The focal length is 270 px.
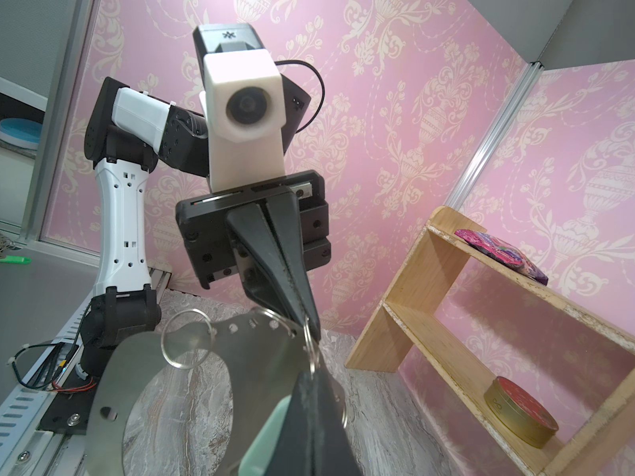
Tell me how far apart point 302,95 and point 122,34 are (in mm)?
563

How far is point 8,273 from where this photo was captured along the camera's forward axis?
19.35 inches

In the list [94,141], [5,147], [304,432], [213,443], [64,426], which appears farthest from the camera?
[5,147]

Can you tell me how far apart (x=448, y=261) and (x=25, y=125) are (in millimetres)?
1081

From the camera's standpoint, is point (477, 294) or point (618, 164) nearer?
point (618, 164)

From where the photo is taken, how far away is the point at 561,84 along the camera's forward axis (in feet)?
2.380

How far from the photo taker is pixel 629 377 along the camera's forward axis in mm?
339

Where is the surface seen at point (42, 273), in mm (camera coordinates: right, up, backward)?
(-560, -66, -531)

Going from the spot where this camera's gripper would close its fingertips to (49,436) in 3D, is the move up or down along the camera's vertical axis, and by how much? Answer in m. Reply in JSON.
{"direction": "down", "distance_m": 0.186}

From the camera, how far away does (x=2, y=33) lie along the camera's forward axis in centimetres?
50.3

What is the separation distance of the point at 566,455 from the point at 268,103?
1.752 ft

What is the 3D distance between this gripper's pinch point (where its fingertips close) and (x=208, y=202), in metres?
0.123

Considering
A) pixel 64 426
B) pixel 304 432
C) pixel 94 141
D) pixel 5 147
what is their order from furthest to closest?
1. pixel 5 147
2. pixel 94 141
3. pixel 64 426
4. pixel 304 432

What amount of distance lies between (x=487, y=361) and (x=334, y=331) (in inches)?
16.43

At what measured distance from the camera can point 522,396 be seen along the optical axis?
1.614ft

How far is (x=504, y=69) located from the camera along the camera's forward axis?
0.789m

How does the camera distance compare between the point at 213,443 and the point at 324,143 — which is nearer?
the point at 213,443

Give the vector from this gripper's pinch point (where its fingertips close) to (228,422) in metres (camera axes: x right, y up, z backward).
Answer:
(-0.150, -0.249, -0.369)

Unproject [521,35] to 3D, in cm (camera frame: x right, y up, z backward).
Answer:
(58.3, 54.5, -76.5)

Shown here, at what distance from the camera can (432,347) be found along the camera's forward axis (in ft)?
1.929

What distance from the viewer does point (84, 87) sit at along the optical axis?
54.0cm

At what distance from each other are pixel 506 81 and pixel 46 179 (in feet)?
4.001

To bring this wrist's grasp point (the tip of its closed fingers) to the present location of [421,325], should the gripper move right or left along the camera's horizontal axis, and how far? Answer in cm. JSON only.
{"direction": "right", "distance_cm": 26.0}

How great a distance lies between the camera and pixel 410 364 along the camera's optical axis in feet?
2.817

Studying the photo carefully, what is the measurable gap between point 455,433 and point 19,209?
1.161 meters

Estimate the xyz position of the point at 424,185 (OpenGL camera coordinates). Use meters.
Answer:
(0.341, 0.157, -0.861)
